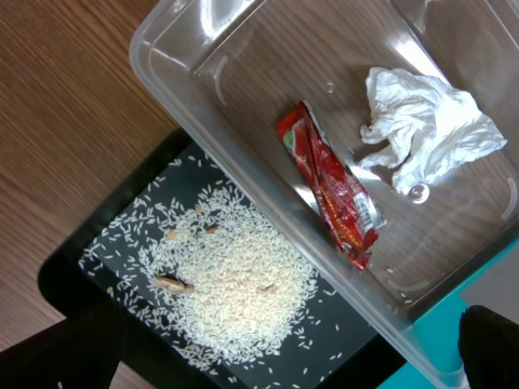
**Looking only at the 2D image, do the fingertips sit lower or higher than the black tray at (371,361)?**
Higher.

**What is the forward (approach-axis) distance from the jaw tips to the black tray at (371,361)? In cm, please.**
15.9 centimetres.

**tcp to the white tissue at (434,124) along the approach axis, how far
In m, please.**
0.173 metres.

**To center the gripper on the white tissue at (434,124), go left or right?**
Right.

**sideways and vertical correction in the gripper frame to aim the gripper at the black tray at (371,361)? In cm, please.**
7.3 centimetres to the right, 21.6 centimetres down.

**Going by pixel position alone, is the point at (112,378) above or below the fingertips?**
Below.

